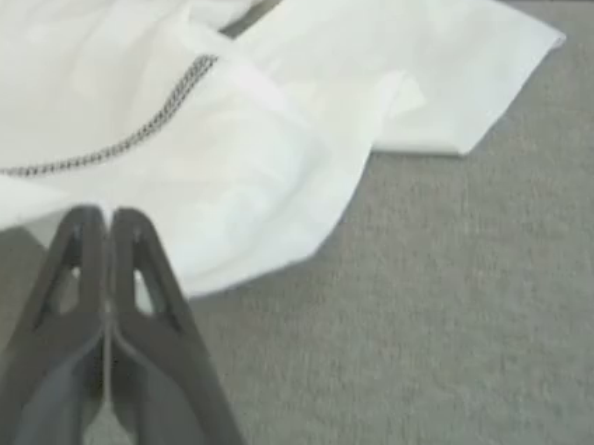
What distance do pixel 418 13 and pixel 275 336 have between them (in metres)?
0.160

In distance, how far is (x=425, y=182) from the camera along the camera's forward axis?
0.259m

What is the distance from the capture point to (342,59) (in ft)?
0.967

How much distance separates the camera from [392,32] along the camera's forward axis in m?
0.304

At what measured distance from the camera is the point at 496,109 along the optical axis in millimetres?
278

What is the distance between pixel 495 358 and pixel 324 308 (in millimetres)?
47

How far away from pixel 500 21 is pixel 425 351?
0.496 ft

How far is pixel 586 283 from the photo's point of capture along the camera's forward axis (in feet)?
0.780

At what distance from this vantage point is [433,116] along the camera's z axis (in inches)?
10.87

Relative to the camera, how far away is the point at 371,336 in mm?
225

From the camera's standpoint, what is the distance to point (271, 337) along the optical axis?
0.224 metres

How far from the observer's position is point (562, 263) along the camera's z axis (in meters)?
0.241

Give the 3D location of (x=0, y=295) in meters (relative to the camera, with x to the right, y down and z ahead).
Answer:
(-0.102, 0.028, 0.231)

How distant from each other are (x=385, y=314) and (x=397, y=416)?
3.1 centimetres

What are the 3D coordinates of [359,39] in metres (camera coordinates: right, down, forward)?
(0.025, -0.076, 0.302)

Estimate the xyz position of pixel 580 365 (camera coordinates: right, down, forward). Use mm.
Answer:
(74, 39, 223)
